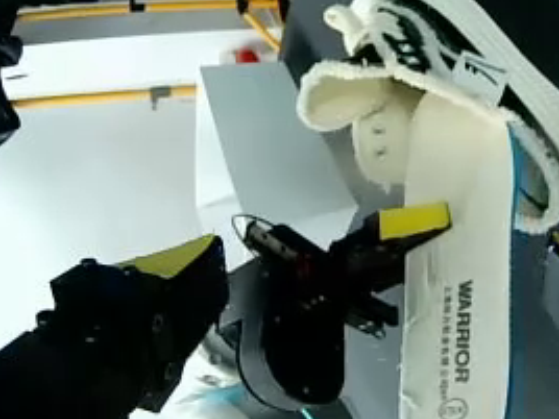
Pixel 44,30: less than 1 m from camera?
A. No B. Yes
A
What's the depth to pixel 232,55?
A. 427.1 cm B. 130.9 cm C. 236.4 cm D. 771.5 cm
C
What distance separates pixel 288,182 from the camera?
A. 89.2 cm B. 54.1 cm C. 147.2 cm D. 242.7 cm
B
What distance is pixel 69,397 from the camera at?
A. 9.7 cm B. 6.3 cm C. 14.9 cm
B
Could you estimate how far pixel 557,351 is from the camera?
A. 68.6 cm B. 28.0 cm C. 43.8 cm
B
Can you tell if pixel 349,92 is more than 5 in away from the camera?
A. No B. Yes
B
